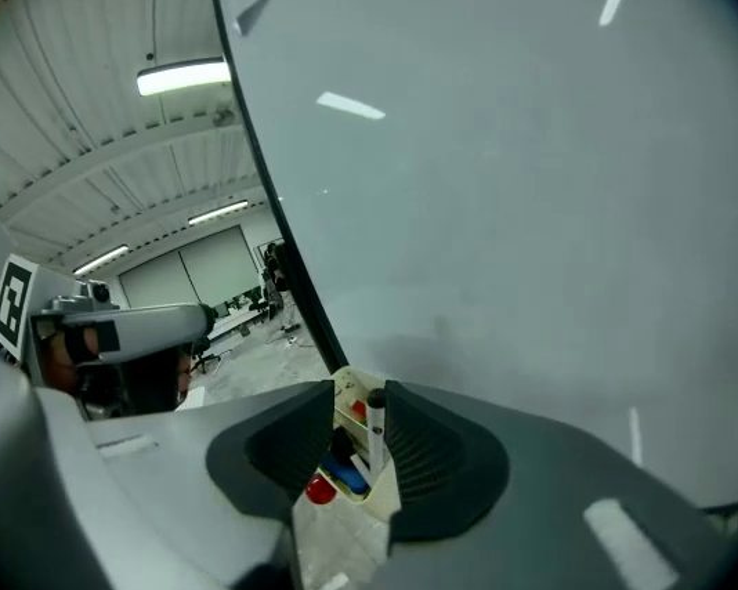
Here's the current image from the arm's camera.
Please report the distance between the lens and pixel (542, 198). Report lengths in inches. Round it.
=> 3 in
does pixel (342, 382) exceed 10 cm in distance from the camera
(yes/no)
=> yes
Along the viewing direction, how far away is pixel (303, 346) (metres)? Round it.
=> 2.98 m
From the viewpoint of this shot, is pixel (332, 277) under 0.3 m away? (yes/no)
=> yes
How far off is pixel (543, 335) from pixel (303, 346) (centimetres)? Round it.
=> 316 cm
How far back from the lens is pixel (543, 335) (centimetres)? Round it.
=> 9 cm
